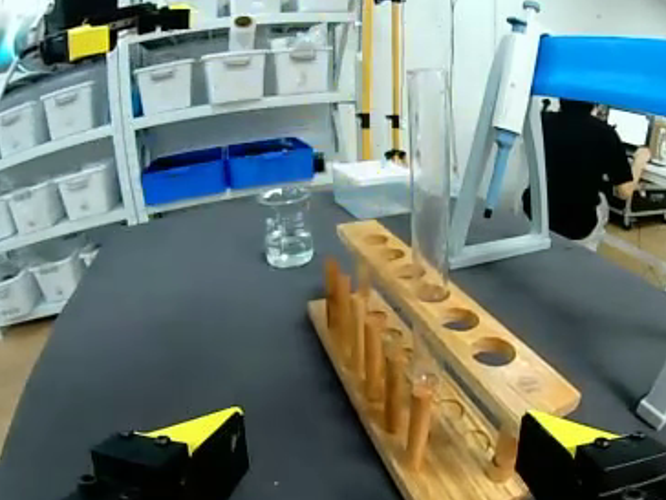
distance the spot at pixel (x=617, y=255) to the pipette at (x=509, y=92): 2.50 meters
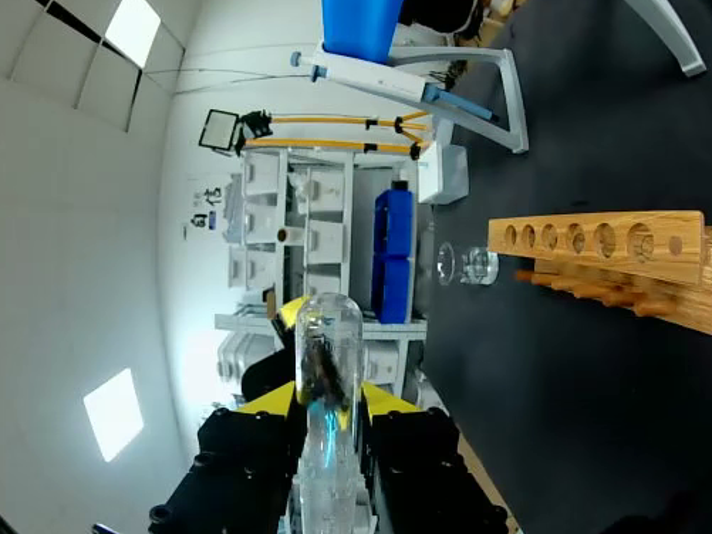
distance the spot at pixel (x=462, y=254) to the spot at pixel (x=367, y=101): 2.30 meters
